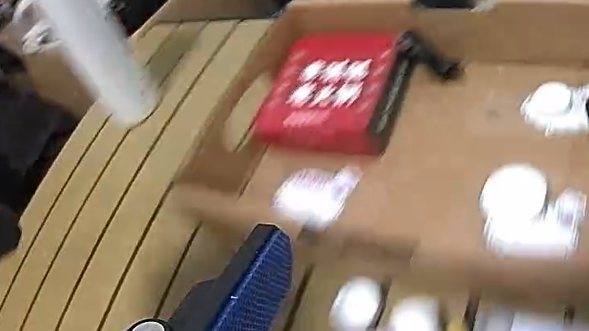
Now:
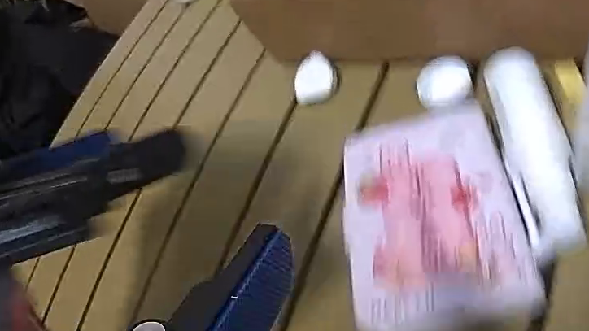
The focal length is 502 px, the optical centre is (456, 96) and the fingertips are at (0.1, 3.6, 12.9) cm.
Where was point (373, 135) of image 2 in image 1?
out of view
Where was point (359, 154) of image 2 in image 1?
out of view
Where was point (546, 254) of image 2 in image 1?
out of view
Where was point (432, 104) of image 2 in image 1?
[346, 329]
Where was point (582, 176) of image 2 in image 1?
out of view
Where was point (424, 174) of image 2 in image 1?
out of view
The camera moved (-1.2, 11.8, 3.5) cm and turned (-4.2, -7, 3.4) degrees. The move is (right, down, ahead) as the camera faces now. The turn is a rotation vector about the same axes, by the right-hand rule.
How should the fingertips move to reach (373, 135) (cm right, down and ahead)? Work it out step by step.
Same point in image 1: out of view, so can't triangulate
Estimated depth ≈ 24.5 cm
Right of the camera = (x − centre x) × depth ÷ focal length = (373 − 456) × 24.5 ÷ 502 = -4.1 cm
Down from the camera = (y − centre y) × depth ÷ focal length = (135 − 96) × 24.5 ÷ 502 = 1.9 cm
Offset = (right, down, depth) − fingertips = (-4.1, 1.9, 24.5) − (0.1, 3.6, 12.9) = (-4.2, -1.7, 11.6) cm
Between the fingers? no
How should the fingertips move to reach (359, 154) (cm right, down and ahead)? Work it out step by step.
Same point in image 1: out of view, so can't triangulate
Estimated depth ≈ 23.9 cm
Right of the camera = (x − centre x) × depth ÷ focal length = (359 − 456) × 23.9 ÷ 502 = -4.6 cm
Down from the camera = (y − centre y) × depth ÷ focal length = (154 − 96) × 23.9 ÷ 502 = 2.8 cm
Offset = (right, down, depth) − fingertips = (-4.6, 2.8, 23.9) − (0.1, 3.6, 12.9) = (-4.7, -0.8, 11.0) cm
Between the fingers? no
